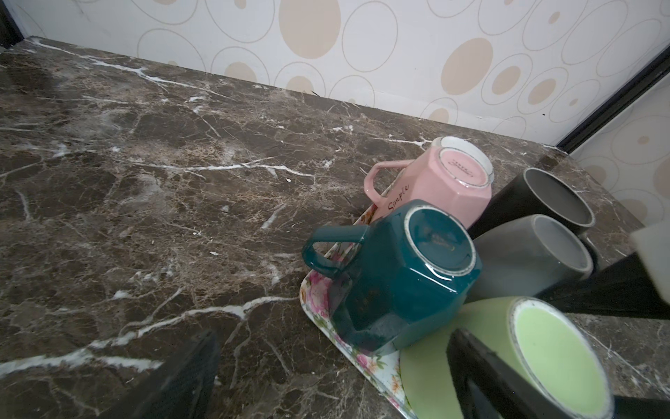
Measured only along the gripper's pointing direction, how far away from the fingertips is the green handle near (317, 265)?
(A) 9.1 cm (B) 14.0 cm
(A)
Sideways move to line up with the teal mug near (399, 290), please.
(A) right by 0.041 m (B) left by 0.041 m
(A)
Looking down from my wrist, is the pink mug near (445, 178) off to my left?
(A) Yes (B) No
(B)
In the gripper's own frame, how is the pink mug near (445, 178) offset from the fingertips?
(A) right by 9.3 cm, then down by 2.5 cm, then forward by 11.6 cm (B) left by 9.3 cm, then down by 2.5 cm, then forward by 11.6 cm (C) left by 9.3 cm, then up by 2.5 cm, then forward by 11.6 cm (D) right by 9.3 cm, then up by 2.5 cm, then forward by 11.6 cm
(D)
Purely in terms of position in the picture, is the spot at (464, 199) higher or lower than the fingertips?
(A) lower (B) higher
(B)
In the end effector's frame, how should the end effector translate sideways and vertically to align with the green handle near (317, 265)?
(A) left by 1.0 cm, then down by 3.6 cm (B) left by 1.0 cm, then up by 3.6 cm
(A)
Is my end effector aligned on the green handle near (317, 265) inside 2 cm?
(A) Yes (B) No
(B)
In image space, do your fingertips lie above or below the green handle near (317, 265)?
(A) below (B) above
(A)
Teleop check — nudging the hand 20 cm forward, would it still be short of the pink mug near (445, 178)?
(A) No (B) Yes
(A)
